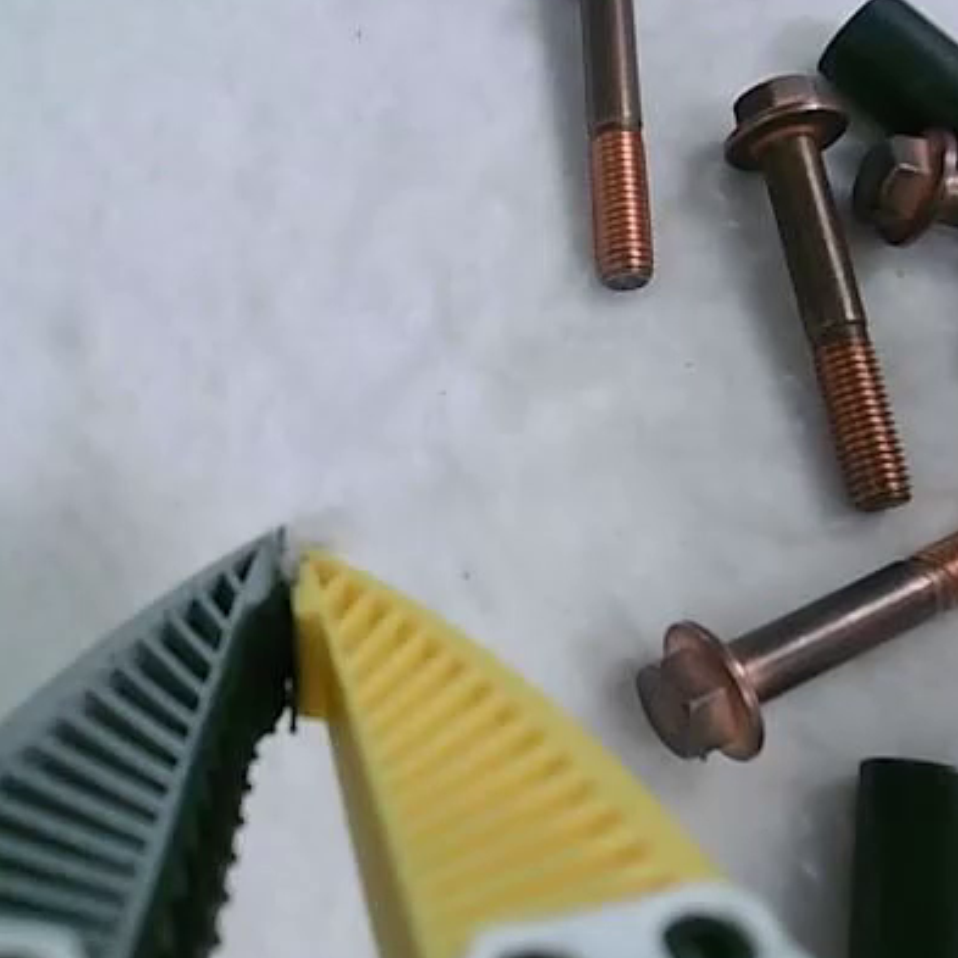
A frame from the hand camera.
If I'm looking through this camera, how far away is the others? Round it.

18 centimeters

